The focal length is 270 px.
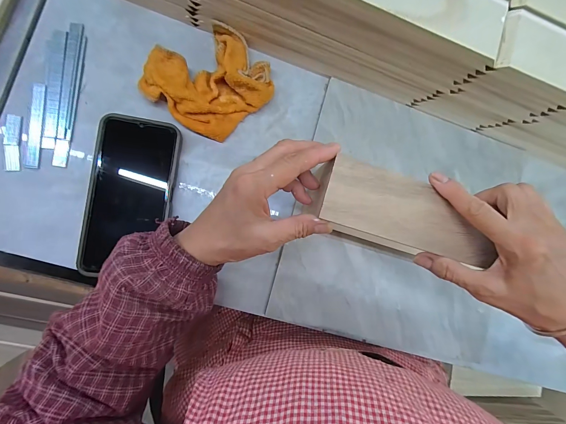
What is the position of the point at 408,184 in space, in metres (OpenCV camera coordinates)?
(0.107, -0.023, 0.230)

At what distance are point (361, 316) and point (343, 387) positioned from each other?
165 mm

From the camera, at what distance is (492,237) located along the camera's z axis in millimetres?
212

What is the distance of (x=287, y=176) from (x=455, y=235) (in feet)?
0.52

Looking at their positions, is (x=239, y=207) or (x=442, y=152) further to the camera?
(x=442, y=152)

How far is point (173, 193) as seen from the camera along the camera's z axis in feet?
1.00

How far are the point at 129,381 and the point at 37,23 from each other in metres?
0.37

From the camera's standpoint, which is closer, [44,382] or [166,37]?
[44,382]

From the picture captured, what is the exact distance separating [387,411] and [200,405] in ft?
0.40

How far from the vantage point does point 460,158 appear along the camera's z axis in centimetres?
36.2

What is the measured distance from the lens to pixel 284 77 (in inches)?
13.14

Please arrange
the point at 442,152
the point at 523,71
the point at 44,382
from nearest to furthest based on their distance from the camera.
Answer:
the point at 44,382, the point at 523,71, the point at 442,152

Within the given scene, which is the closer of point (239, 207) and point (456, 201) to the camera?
point (239, 207)

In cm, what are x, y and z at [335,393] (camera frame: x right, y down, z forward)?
(3.5, 11.9, 17.6)

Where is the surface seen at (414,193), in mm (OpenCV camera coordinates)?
(113, -16, 230)

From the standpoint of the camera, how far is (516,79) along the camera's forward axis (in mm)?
255

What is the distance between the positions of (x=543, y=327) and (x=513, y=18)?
0.27 meters

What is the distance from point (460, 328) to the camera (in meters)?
0.36

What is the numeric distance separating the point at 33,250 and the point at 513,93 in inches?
20.53

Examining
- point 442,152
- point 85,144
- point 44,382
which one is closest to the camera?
point 44,382

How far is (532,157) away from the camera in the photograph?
0.38 meters

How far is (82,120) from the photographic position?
29.3 cm

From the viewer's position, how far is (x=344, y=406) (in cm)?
16.7
